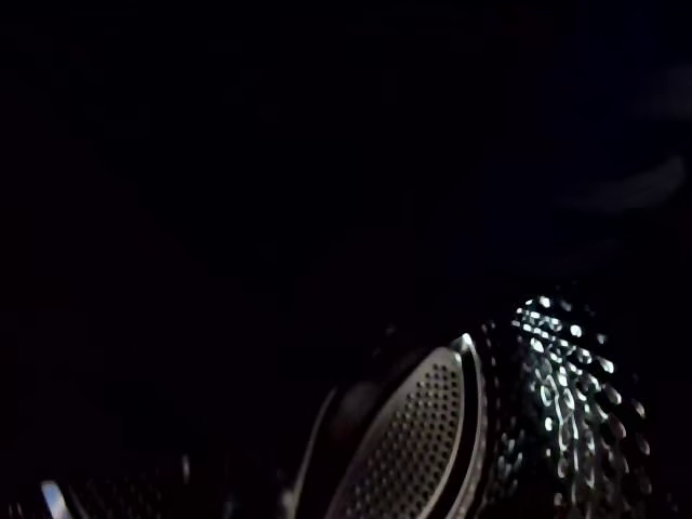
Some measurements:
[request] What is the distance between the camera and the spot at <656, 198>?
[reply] Depth: 6.8 centimeters.
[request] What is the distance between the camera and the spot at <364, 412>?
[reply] Depth: 14.3 centimeters.
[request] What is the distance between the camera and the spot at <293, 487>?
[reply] Depth: 12.1 centimeters.
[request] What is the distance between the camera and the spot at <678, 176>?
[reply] Depth: 6.7 centimeters.
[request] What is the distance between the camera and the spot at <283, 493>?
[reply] Depth: 11.9 centimeters.
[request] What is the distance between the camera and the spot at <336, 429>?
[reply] Depth: 13.8 centimeters.
